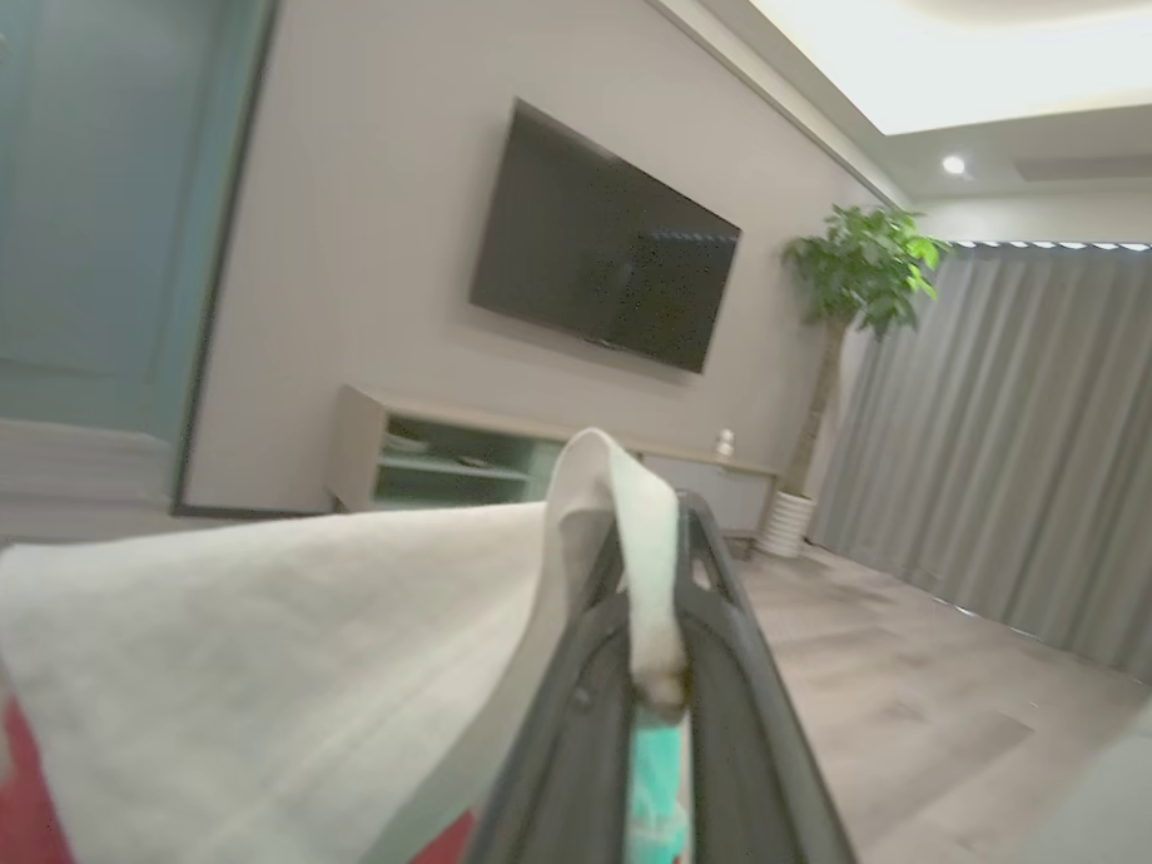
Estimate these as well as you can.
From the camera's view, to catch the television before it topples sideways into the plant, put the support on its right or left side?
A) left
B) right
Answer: B) right
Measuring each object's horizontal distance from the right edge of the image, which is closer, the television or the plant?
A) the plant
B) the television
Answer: A) the plant
